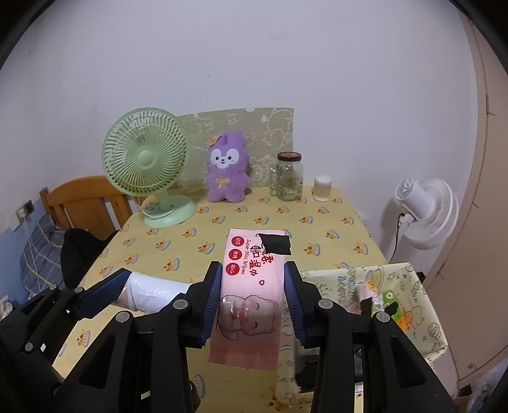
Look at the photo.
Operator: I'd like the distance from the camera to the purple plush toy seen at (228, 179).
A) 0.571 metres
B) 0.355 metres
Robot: A
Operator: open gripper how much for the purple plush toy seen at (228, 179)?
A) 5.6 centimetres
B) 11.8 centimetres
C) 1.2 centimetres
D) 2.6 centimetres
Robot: B
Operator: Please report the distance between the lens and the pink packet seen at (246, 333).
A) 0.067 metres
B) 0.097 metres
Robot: B
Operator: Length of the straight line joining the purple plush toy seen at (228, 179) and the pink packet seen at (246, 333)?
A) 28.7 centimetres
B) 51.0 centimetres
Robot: B
